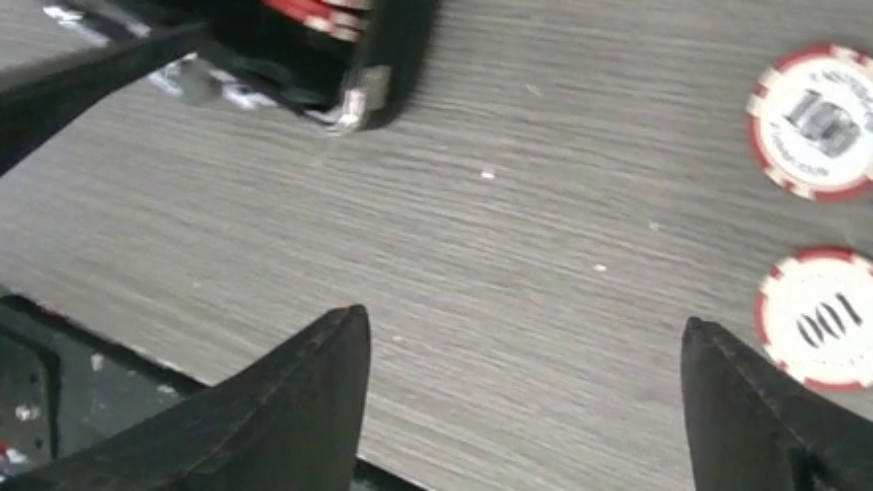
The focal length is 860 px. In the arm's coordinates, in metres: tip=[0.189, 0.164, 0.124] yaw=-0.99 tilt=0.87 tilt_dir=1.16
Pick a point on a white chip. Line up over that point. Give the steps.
White chip: pixel (830, 302)
Where the gripper would land: (741, 235)
Error right in the picture ≈ 0.026 m
Error up in the picture ≈ -0.015 m
Picture right, in the arm's axes = (cos(yaw), sin(yaw)) = (cos(-0.99), sin(-0.99)) = (0.549, -0.836)
Picture up, in the arm's axes = (-sin(yaw), cos(yaw)) = (0.836, 0.549)
Move = error right · picture right + error up · picture up = 0.026 · (0.549, -0.836) + (-0.015) · (0.836, 0.549) = (0.002, -0.030) m
Goal = tip + move = (0.189, 0.164) + (0.002, -0.030) = (0.191, 0.134) m
Distance to move = √(0.002² + (-0.030)²) = 0.030 m
Lined up already (within 0.02 m)? 0.030 ≥ 0.02, so no
